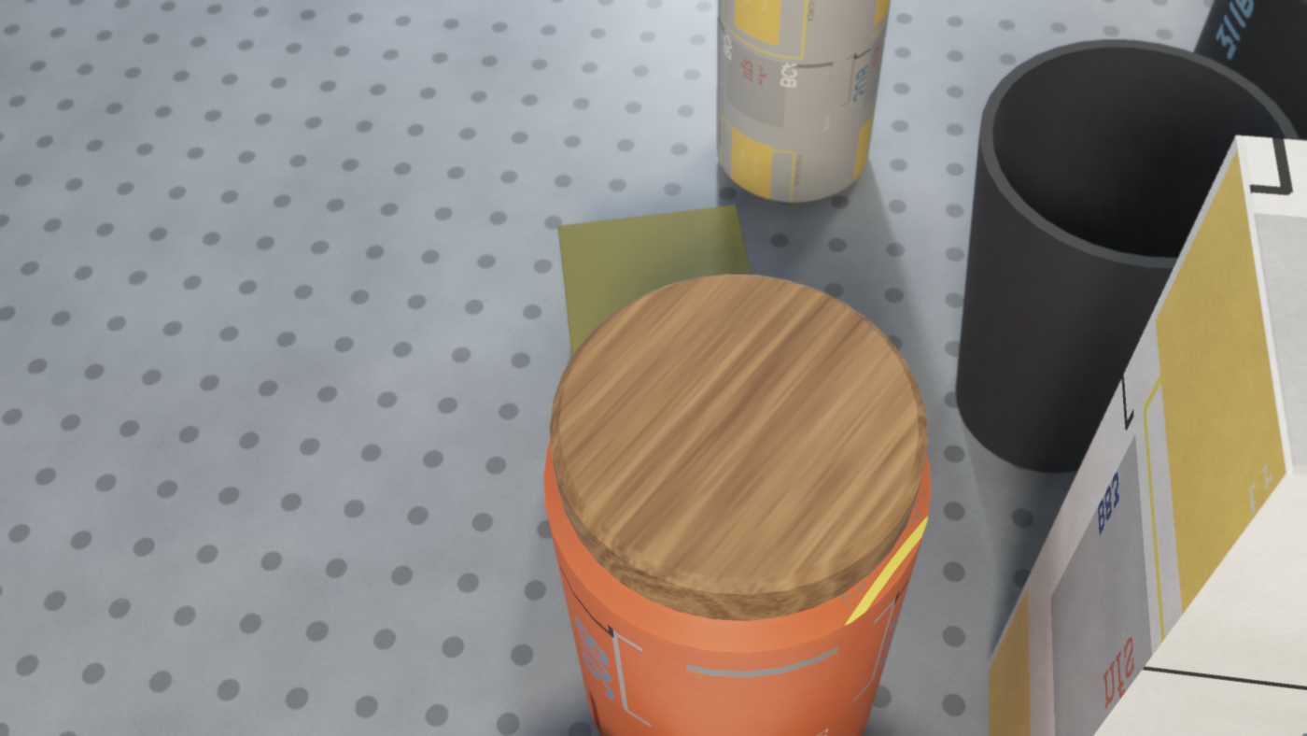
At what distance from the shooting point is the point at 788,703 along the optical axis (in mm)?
255

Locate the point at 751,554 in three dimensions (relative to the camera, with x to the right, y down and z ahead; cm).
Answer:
(1.7, 3.2, 21.9)

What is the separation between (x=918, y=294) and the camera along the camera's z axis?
41.5 cm

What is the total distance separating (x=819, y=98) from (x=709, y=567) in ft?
0.708

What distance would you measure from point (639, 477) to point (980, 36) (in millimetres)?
319

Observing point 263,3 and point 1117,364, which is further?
point 263,3

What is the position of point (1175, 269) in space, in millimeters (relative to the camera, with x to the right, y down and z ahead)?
(84, -16, 205)

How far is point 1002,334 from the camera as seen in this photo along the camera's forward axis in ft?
1.087

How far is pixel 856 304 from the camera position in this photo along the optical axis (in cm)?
41.3

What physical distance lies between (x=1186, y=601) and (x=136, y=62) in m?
0.441

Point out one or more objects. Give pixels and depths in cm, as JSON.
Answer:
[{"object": "jar", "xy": [736, 509], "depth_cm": 22.4}]

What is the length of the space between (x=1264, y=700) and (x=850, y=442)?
0.078m

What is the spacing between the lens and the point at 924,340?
0.404 m

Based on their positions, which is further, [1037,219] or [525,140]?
[525,140]

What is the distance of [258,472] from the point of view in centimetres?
38.5

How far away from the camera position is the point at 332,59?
19.26 inches

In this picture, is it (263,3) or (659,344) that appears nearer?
(659,344)

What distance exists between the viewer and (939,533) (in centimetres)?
36.5
